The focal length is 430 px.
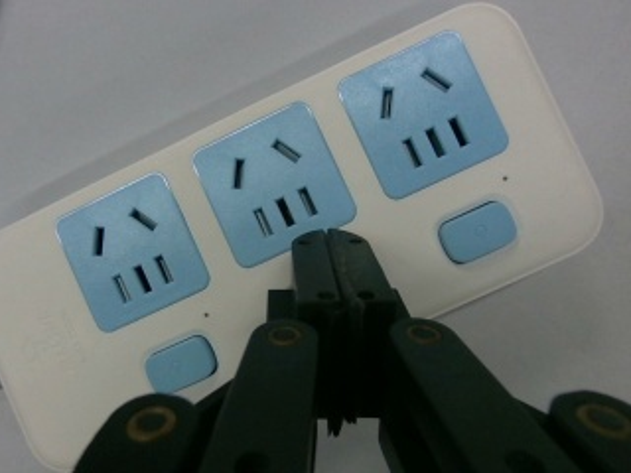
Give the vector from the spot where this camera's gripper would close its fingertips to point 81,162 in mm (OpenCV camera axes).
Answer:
(-83, -33, 28)

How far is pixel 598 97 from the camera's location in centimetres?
14.1

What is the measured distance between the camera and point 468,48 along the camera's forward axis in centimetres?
11.1

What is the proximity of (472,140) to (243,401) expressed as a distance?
0.284 feet

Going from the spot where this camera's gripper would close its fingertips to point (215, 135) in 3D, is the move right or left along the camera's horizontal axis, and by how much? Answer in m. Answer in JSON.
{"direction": "left", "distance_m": 0.030}

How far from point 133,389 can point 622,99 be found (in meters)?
0.171

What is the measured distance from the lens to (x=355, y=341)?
0.250 ft

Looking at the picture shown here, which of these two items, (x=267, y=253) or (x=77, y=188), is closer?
(x=267, y=253)

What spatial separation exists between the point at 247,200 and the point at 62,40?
97 mm

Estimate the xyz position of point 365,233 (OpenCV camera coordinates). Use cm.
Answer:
(1.3, -0.1, 11.1)

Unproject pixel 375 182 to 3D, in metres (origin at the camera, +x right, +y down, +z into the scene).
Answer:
(0.015, -0.014, 0.111)

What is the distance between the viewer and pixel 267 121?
0.365ft

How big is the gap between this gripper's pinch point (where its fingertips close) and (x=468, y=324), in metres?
0.056

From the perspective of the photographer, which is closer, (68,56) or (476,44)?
(476,44)

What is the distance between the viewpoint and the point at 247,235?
11.1cm

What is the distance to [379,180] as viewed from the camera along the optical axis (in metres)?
0.110

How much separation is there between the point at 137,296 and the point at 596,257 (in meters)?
0.140

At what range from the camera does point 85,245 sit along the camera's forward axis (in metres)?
0.112

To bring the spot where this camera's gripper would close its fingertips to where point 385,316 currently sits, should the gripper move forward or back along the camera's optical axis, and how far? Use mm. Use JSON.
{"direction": "back", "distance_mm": 38}

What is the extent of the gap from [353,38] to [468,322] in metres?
0.100

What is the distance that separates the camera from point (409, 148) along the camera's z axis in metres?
0.111

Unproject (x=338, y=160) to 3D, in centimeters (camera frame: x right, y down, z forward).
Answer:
(0.6, -2.0, 11.1)

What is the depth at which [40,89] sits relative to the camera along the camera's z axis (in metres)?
0.143

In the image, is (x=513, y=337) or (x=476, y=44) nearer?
(x=476, y=44)

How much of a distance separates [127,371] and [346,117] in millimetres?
89
